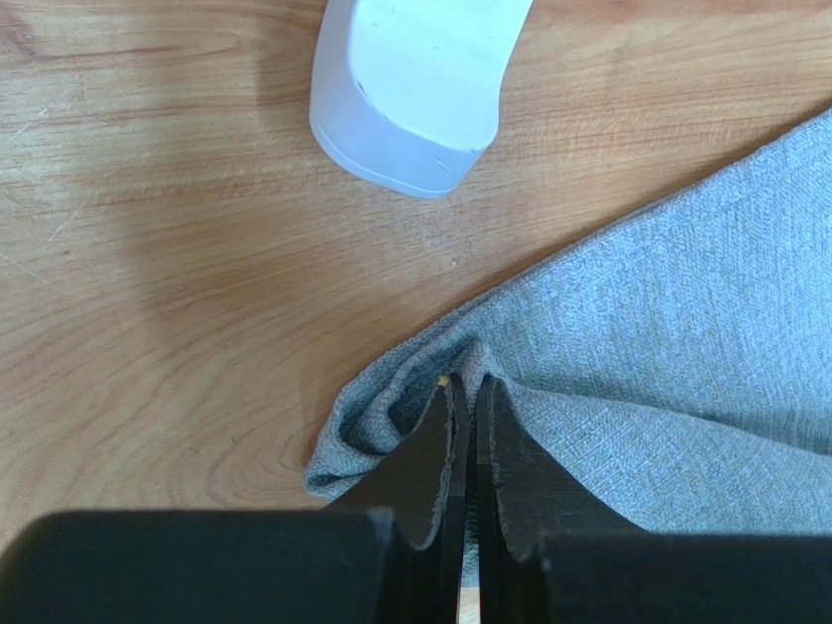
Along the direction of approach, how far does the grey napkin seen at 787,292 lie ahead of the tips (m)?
approx. 0.049 meters

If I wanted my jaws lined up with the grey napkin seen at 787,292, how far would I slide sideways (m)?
right 0.095 meters

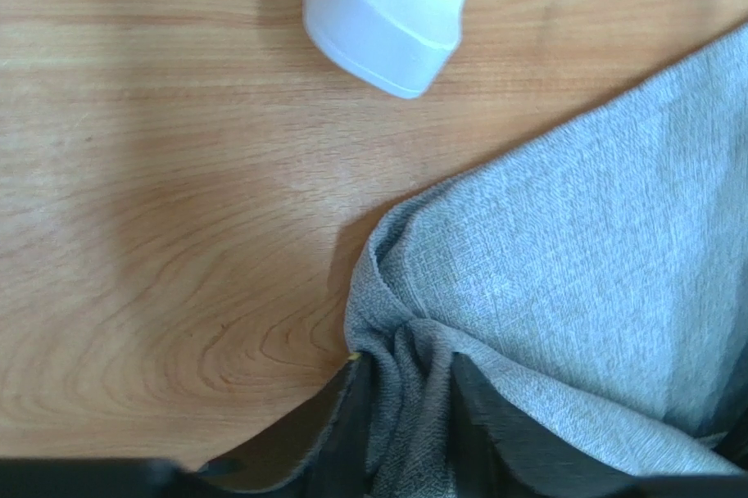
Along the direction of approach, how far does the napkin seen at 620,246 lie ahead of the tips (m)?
approx. 0.051 meters

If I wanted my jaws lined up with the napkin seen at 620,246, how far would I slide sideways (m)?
right 0.072 meters

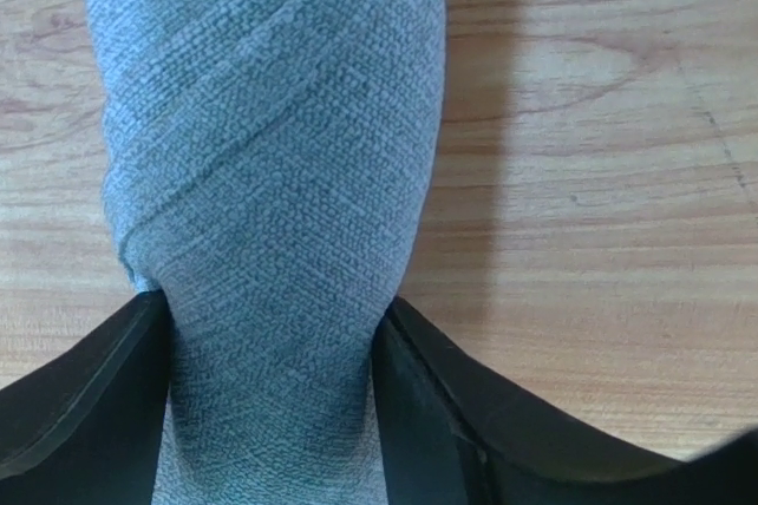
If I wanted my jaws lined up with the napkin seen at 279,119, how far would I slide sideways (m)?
right 0.002 meters

